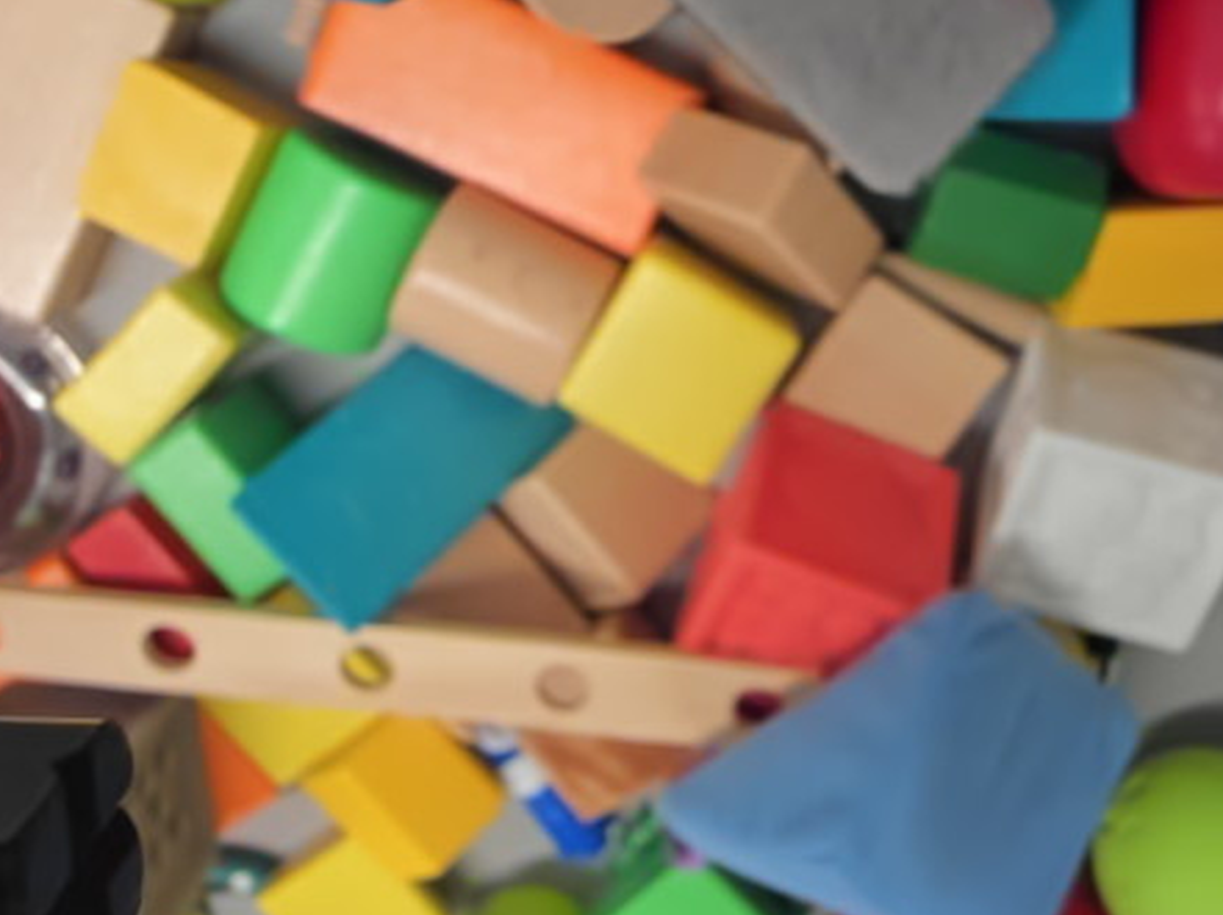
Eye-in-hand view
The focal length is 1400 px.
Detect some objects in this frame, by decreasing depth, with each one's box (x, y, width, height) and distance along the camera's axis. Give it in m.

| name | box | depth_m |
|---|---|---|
| blue textured cube | [236, 349, 335, 278] | 0.355 |
| teal rectangular block | [130, 380, 170, 222] | 0.350 |
| green cylinder block | [222, 133, 219, 222] | 0.344 |
| red cube | [677, 402, 283, 266] | 0.344 |

